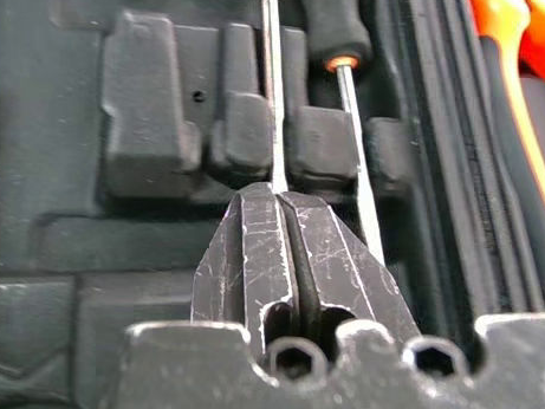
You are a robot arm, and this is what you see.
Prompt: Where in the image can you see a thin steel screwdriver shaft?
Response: (270, 60)

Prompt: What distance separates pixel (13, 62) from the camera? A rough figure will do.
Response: About 12 cm.

